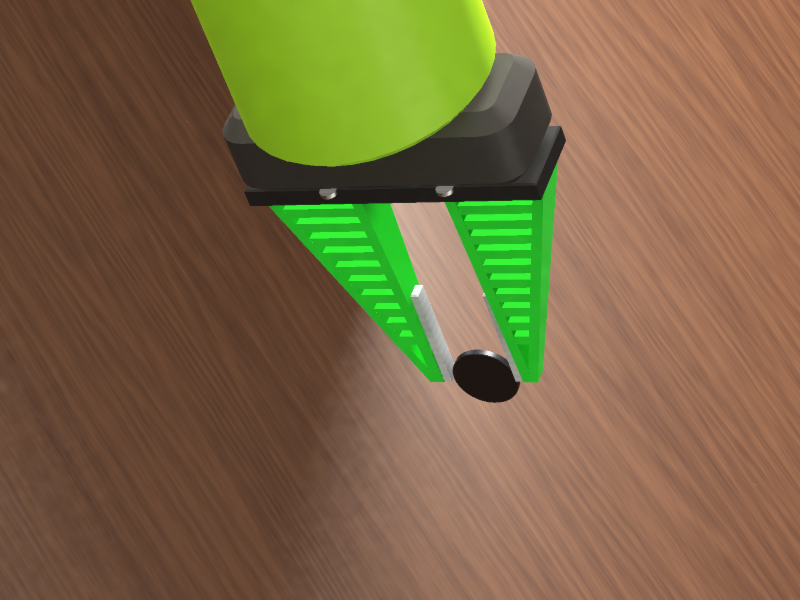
The range from the camera to the coin at (x=485, y=376) is 92.2cm.
From the look of it, the surface at (x=285, y=113) is 82.5cm from the camera.
In camera coordinates, the surface at (x=302, y=210) has a depth of 88.9cm.
Looking at the surface at (x=678, y=128) and the surface at (x=501, y=382), the one further back is the surface at (x=678, y=128).
Taking depth into account, the surface at (x=444, y=361) and the coin at (x=485, y=376) are 1.2cm apart.
The surface at (x=369, y=188) has a depth from the camera of 86.7cm.
